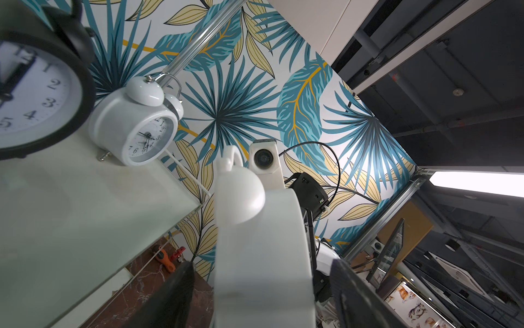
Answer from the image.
to get to the clock at 46,80, which way does the gripper go and how far on each axis
In centimetres, please.

14.3 centimetres to the left, 7.9 centimetres up, 7.0 centimetres forward

